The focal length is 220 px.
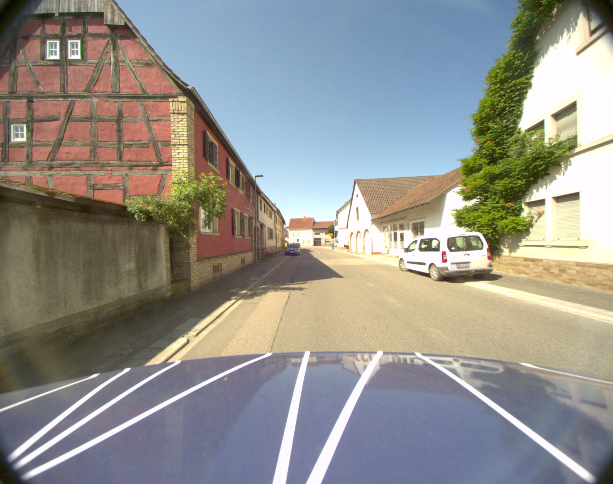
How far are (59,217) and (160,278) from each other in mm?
2239

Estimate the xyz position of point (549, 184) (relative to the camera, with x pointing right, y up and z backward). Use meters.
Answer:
(7.88, 1.96, -7.00)

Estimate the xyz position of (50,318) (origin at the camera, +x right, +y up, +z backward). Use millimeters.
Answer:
(-3717, -1066, -3113)

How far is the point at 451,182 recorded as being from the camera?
14756 mm

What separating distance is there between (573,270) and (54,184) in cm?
1568

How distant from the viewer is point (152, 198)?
671 centimetres

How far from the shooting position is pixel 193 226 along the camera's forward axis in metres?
7.00

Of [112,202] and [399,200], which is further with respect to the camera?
[399,200]

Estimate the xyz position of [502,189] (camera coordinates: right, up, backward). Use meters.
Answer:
(7.47, 2.10, -8.25)

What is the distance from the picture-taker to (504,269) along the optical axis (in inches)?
348

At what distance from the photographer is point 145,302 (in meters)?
5.00

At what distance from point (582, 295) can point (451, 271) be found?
2.99 m

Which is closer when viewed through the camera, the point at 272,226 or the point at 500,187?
the point at 500,187

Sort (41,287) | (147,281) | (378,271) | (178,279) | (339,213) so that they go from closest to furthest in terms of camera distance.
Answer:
(41,287) → (147,281) → (178,279) → (378,271) → (339,213)

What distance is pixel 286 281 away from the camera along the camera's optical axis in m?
9.42

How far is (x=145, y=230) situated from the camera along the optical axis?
16.5 ft

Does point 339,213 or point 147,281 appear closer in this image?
point 147,281

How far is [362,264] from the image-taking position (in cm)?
1529

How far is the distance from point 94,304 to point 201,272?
3.72 m

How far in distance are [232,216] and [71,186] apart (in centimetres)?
569

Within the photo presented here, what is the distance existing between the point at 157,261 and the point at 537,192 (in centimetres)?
1209

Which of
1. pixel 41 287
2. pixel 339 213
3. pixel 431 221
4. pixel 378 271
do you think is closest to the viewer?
pixel 41 287

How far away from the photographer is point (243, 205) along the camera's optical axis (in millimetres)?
13727
